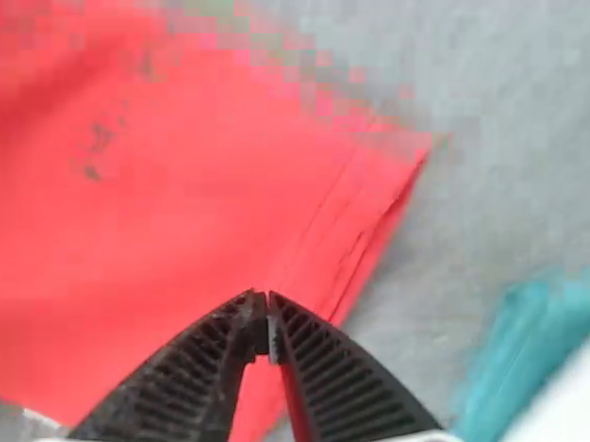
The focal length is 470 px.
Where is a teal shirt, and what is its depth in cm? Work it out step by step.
Location: (532, 330)
Edges: (453, 424), (587, 274)
Size in pixels = sqrt((587 - 453)^2 + (424 - 274)^2) = 201 px
Actual size ≈ 8.8 cm
Distance = focal length * actual size / size in pixels = 470 * 8.8 / 201 = 20.6 cm
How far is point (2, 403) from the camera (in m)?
0.190
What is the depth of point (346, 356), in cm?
10.6
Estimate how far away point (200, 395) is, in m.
0.094
